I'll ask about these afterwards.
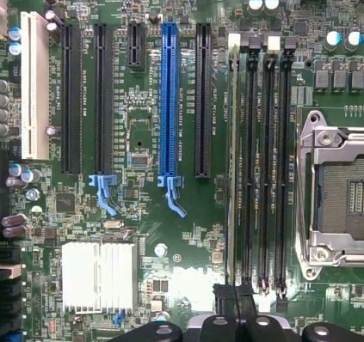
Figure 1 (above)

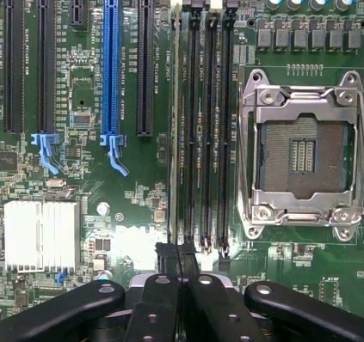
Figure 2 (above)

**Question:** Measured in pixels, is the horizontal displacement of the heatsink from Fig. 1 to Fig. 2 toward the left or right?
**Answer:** Left.

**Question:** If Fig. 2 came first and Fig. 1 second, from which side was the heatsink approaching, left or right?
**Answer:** Left.

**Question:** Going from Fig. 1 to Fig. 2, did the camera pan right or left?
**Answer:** Right.

